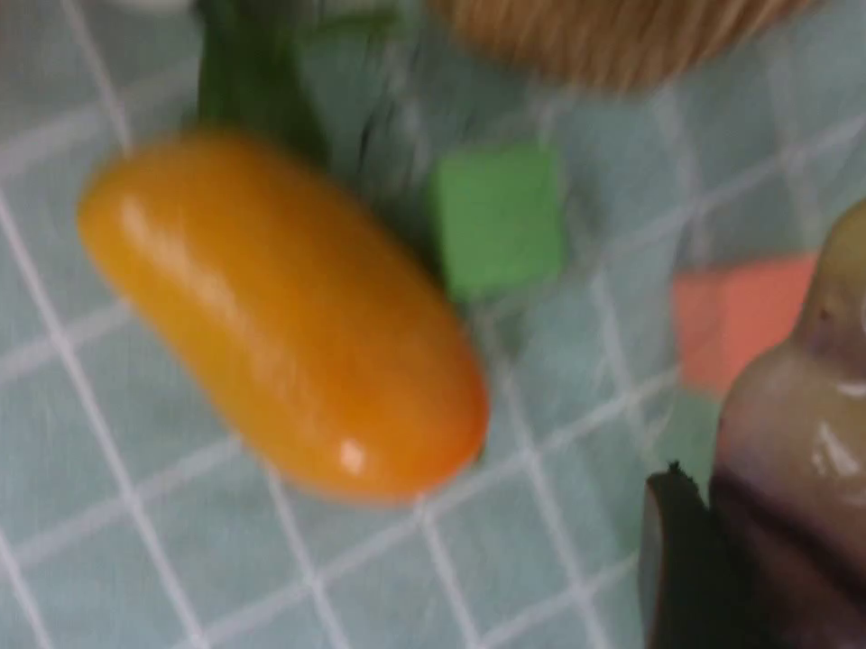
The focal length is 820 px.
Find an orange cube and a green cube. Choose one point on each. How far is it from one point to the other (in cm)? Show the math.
Orange cube: pixel (734, 303), depth: about 25.2 cm
Green cube: pixel (494, 183), depth: about 23.0 cm
Gap across the image: about 8.1 cm
Depth gap = 25.2 - 23.0 = 2.2 cm
Distance = sqrt(gap across the image^2 + depth gap^2) = sqrt(8.1^2 + 2.2^2) = 8.4 cm
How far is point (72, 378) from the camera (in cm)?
24.8
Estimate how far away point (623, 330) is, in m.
0.28
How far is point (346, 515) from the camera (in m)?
0.27
